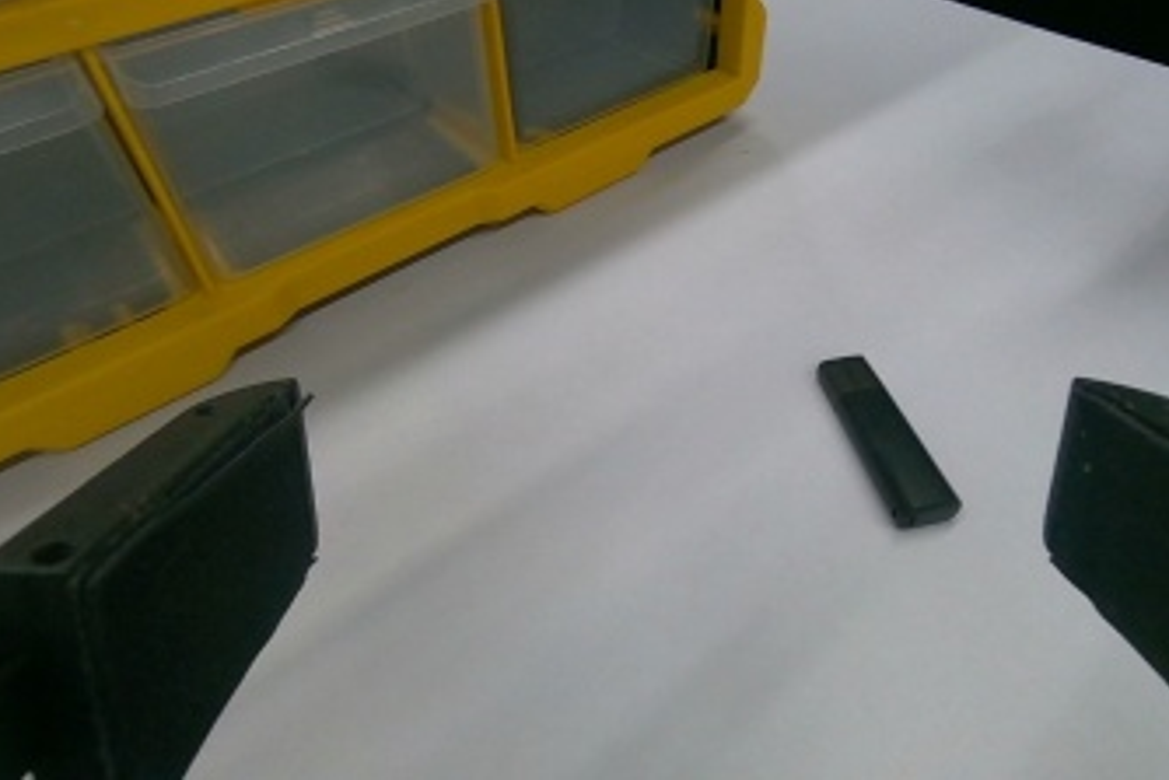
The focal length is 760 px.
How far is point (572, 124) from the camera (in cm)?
31.5
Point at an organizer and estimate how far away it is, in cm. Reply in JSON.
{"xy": [292, 152], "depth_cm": 24.4}
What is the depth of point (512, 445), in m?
0.232
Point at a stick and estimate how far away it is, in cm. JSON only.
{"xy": [890, 442], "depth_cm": 21.9}
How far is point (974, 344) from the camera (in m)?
0.257
